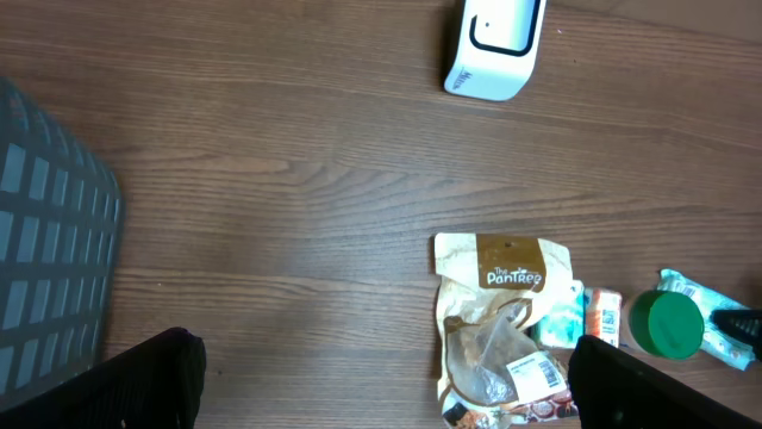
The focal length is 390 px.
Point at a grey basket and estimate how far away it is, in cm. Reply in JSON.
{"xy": [62, 204], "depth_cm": 25.5}
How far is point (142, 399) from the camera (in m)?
0.08
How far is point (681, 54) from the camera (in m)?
0.54
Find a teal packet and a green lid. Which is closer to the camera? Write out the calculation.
Teal packet: pixel (734, 352), depth ≈ 45.5 cm
Green lid: pixel (664, 315), depth ≈ 37.9 cm
Comparison: 37.9 < 45.5
Closer: green lid
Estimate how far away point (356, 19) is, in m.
0.46
